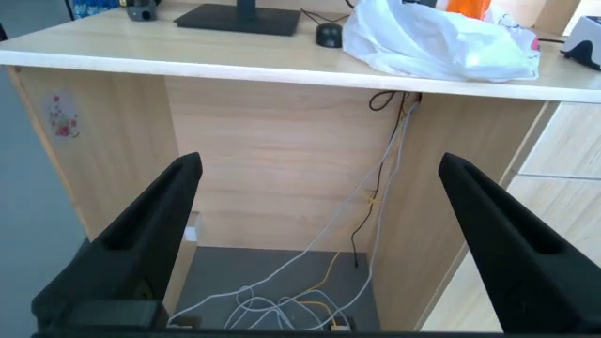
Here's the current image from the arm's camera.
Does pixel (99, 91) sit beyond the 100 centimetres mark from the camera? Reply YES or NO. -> NO
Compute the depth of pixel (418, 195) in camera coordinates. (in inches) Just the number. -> 32.3
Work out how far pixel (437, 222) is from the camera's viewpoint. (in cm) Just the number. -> 72.1
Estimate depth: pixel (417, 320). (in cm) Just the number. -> 80.8
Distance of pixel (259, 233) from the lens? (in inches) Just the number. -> 47.7
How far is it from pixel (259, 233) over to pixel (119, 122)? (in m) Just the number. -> 0.686
